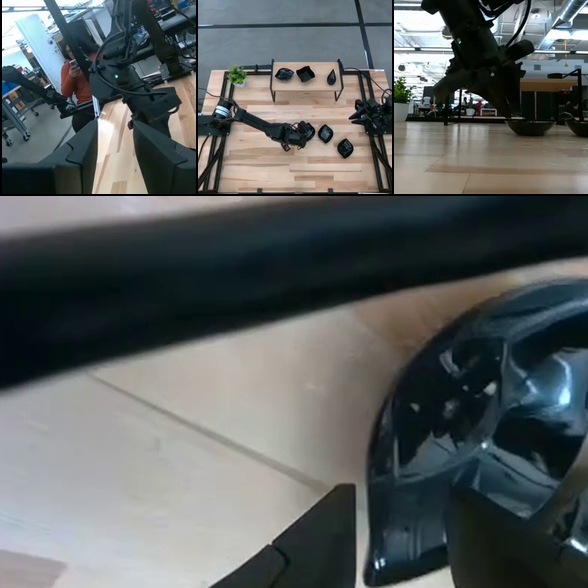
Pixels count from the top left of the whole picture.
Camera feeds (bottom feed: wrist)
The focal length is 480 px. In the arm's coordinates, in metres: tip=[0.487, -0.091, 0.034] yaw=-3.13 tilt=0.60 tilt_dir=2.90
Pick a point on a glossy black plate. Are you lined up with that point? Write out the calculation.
Glossy black plate: at (491, 428)
Where the gripper would land, going straight down: (320, 439)
Error right in the picture ≈ 0.042 m
Error up in the picture ≈ 0.003 m
Picture right, in the arm's axes = (cos(yaw), sin(yaw)) = (cos(-3.13), sin(-3.13)) = (-1.000, -0.012)
Picture up, in the arm's axes = (-sin(yaw), cos(yaw)) = (0.012, -1.000)
Move = error right · picture right + error up · picture up = 0.042 · (-1.000, -0.012) + 0.003 · (0.012, -1.000) = (-0.042, -0.004) m
New position = tip + move = (0.487, -0.091) + (-0.042, -0.004) = (0.445, -0.095) m
Length of the move = √((-0.042)² + (-0.004)²) = 0.042 m
Lined up (within 0.02 m)? 0.042 ≥ 0.02, so no
